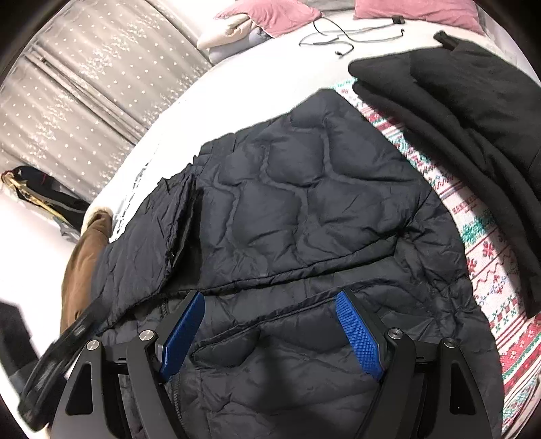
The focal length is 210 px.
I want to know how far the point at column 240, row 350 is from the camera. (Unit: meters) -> 0.161 m
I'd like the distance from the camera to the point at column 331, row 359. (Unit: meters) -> 0.125 m
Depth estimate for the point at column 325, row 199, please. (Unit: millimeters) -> 183 mm
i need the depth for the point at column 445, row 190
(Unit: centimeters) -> 13.6 cm
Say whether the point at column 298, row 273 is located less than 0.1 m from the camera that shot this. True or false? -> False
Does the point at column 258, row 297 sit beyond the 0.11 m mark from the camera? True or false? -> True
